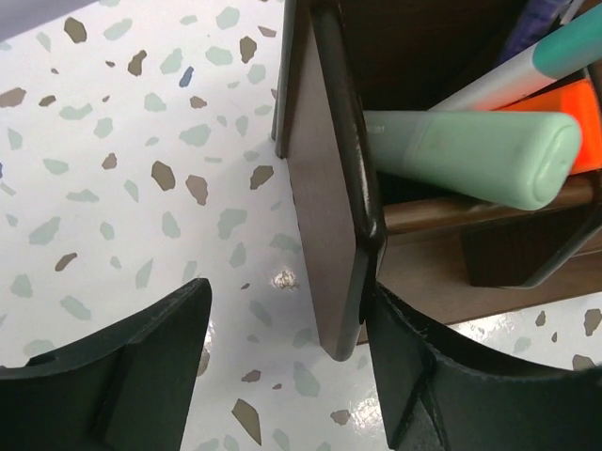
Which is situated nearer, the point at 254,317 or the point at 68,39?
the point at 254,317

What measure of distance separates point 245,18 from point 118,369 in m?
0.253

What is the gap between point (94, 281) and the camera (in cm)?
21.2

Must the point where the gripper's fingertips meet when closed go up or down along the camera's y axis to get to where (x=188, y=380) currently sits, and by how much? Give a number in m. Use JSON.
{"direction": "down", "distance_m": 0.027}

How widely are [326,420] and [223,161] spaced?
0.168 m

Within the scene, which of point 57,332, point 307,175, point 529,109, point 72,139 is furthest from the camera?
point 72,139

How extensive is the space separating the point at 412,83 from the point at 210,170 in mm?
129

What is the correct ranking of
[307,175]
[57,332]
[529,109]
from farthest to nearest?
[57,332], [307,175], [529,109]

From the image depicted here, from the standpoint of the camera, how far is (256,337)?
214 millimetres

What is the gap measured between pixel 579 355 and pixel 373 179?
0.743 feet

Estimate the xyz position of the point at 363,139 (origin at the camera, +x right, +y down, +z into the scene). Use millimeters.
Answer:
(15, -24, 97)

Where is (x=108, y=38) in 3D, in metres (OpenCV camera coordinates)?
(-0.133, -0.128, 0.243)

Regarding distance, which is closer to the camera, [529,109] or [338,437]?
[529,109]

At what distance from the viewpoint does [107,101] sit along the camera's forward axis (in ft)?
0.769

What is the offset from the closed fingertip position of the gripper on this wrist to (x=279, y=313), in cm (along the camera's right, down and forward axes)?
(-0.8, 2.6, 7.0)

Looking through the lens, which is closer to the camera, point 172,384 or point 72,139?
point 172,384

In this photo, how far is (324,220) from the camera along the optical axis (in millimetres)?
138

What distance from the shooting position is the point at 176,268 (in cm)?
21.8

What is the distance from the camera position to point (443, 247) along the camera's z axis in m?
0.230

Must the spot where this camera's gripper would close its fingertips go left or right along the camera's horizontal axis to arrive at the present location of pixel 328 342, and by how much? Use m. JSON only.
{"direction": "right", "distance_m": 0.019}

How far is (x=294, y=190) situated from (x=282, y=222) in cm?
2.6

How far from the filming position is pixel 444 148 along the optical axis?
0.344 ft

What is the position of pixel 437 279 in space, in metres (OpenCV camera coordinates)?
(0.081, 0.032, 0.227)

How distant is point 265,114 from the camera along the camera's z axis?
24.3 cm

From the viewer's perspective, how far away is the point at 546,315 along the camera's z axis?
234 mm

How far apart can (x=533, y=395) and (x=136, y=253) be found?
216 millimetres

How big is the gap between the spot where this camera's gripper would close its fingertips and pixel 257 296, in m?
0.076
